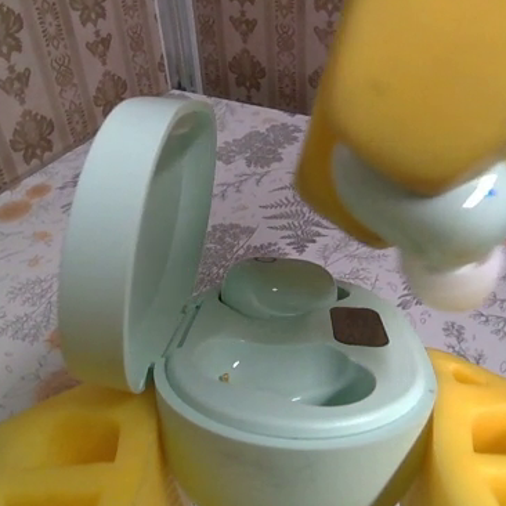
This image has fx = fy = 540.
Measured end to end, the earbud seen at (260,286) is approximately 0.8 in.
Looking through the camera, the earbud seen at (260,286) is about 3.6 in away.
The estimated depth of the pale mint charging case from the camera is 2.9 in.
